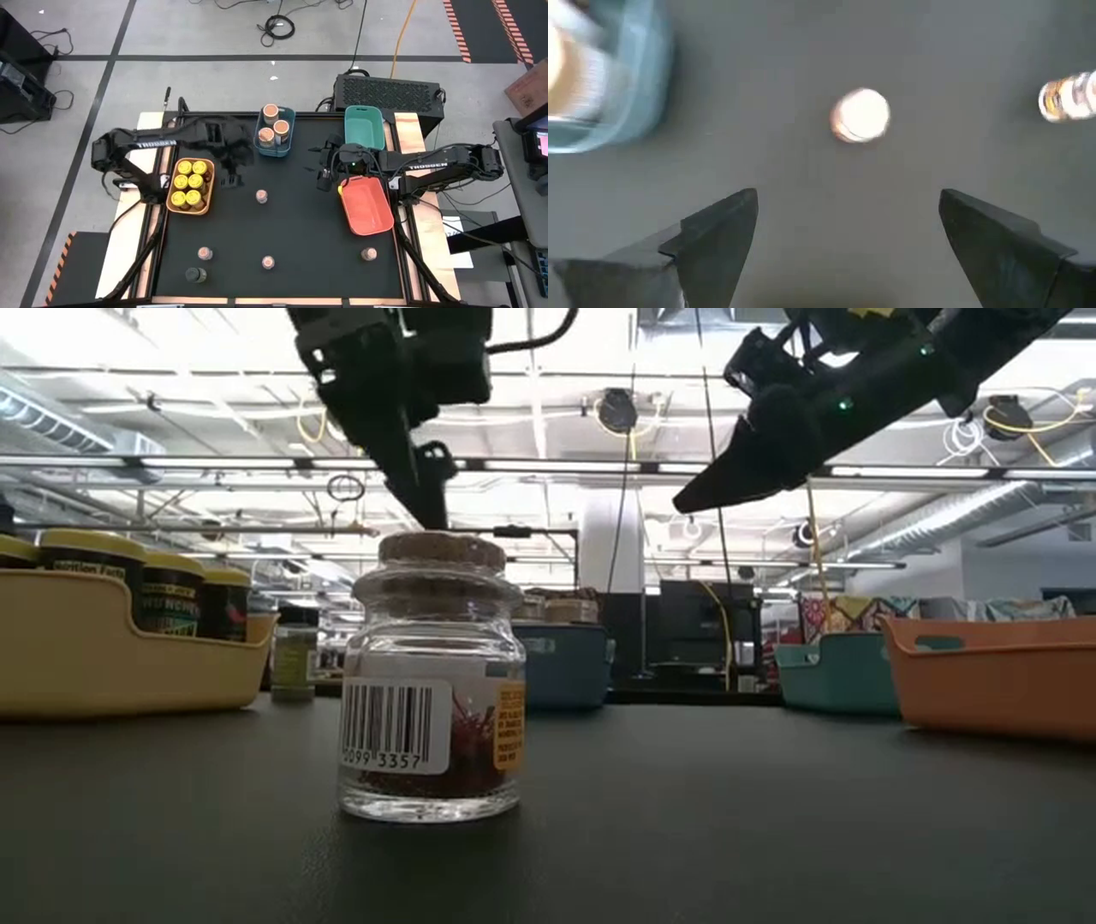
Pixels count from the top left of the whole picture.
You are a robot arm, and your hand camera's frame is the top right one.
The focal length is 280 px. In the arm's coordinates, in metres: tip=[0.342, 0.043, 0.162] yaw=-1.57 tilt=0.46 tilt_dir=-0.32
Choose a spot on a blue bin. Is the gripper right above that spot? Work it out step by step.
Blue bin: at (608, 85)
Going straight down, the gripper lands at: (810, 191)
Offset right in the image ≈ -0.145 m
Offset up in the image ≈ 0.075 m
Image right, in the arm's axes = (cos(yaw), sin(yaw)) = (cos(-1.57), sin(-1.57)) = (0.001, -1.000)
Image up, in the arm's axes = (-sin(yaw), cos(yaw)) = (1.000, 0.001)
Move = offset right × image right + offset up × image up = -0.145 × (0.001, -1.000) + 0.075 × (1.000, 0.001) = (0.075, 0.145) m
Target = tip + move = (0.342, 0.043) + (0.075, 0.145) = (0.417, 0.188) m
Distance to move = √(0.075² + 0.145²) = 0.163 m
Lined up (within 0.02 m)? 0.163 ≥ 0.02, so no
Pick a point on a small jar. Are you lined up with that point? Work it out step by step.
Small jar: at (861, 116)
Going straight down, the gripper lands at: (810, 191)
Offset right in the image ≈ 0.034 m
Offset up in the image ≈ 0.060 m
Image right, in the arm's axes = (cos(yaw), sin(yaw)) = (cos(-1.57), sin(-1.57)) = (0.001, -1.000)
Image up, in the arm's axes = (-sin(yaw), cos(yaw)) = (1.000, 0.001)
Move = offset right × image right + offset up × image up = 0.034 × (0.001, -1.000) + 0.060 × (1.000, 0.001) = (0.060, -0.034) m
Target = tip + move = (0.342, 0.043) + (0.060, -0.034) = (0.402, 0.009) m
Distance to move = √(0.060² + (-0.034)²) = 0.069 m
Lined up (within 0.02 m)? 0.069 ≥ 0.02, so no
